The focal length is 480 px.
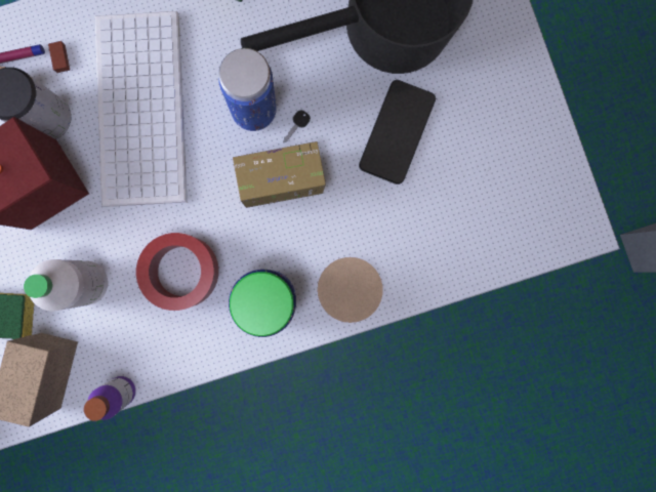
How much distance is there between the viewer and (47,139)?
0.676 m

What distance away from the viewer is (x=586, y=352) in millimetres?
1534

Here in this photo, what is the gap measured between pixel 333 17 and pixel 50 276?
1.674ft

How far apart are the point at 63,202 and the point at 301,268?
37.3cm

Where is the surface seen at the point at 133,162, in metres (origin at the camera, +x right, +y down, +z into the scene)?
(-0.300, -0.129, 0.711)

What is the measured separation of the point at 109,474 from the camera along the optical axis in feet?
4.632

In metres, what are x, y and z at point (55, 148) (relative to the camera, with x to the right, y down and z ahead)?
(-0.412, -0.148, 0.689)

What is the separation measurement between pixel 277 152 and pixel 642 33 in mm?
1518

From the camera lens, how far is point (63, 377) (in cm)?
67.9

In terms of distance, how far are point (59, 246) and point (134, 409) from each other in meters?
0.895

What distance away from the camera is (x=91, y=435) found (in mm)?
1414

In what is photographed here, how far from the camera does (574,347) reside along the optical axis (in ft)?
5.026

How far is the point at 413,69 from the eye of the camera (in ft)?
2.463

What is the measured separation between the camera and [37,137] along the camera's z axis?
25.19 inches

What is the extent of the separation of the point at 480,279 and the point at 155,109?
56.4cm

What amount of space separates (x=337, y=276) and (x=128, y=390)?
0.353m

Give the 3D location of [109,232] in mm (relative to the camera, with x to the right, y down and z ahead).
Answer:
(-341, -22, 717)

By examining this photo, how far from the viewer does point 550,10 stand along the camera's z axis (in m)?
1.585
